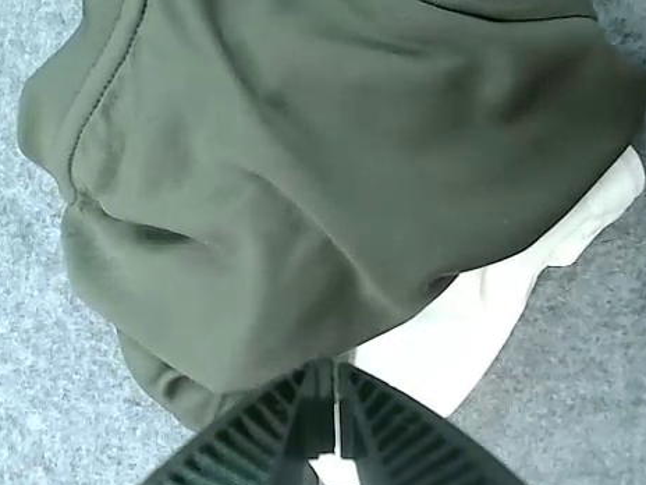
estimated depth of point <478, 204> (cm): 18.9
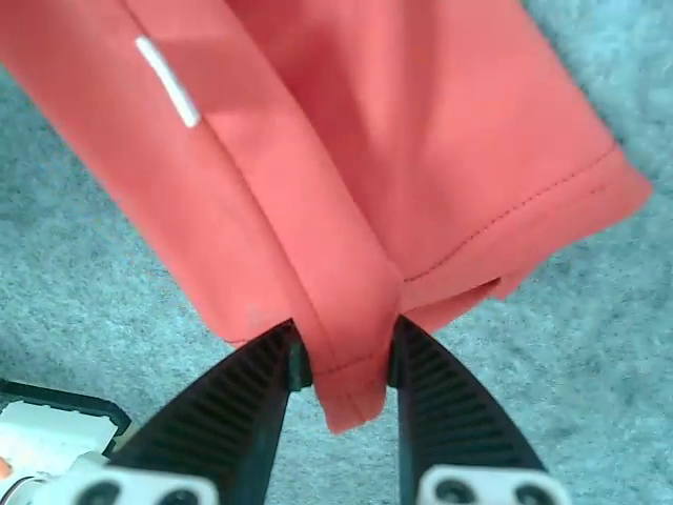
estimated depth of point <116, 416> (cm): 24.4
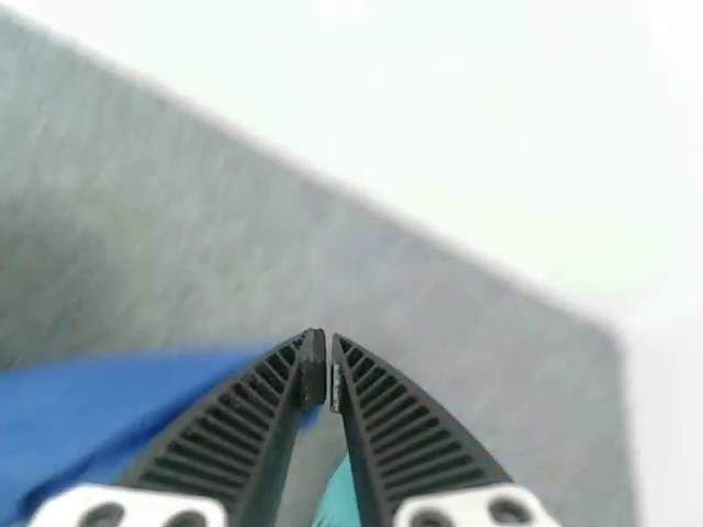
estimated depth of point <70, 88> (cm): 44.9
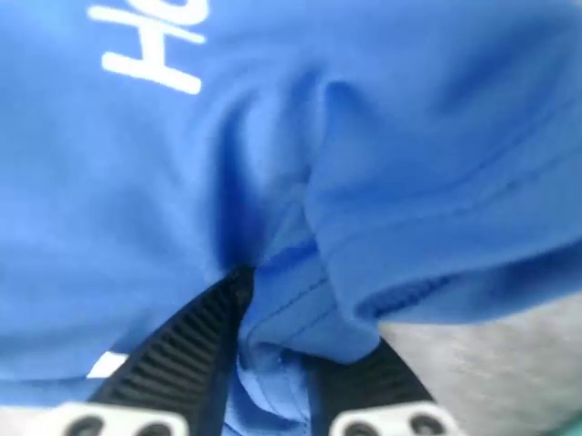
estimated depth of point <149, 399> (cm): 8.3
